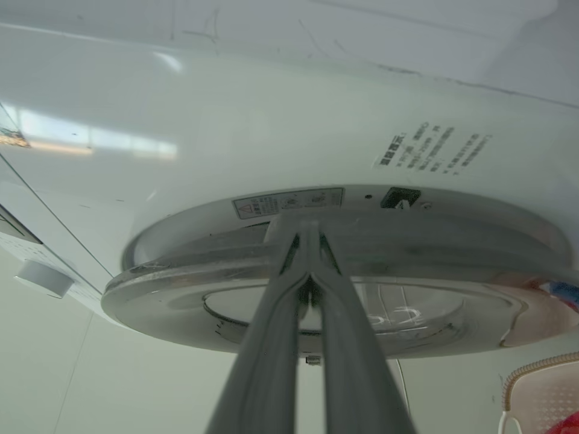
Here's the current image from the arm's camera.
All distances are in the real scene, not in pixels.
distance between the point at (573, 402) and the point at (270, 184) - 643 mm.
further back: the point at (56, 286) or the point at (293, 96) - The point at (56, 286).
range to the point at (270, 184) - 178 mm.
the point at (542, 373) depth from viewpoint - 434 mm.
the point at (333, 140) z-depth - 149 mm.
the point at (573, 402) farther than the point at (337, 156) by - 292 mm.
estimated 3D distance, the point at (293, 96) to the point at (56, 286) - 345 mm.
